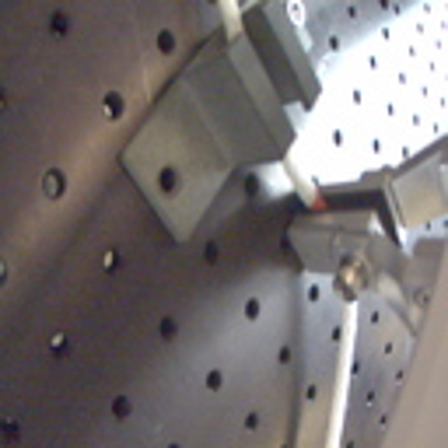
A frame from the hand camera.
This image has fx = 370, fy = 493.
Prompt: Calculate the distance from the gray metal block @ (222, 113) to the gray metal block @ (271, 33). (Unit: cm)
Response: Approximately 2.4 centimetres.

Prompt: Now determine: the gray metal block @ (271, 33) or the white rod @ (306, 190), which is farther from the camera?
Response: That would be the white rod.

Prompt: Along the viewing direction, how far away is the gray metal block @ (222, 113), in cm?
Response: It's 11.1 centimetres away.

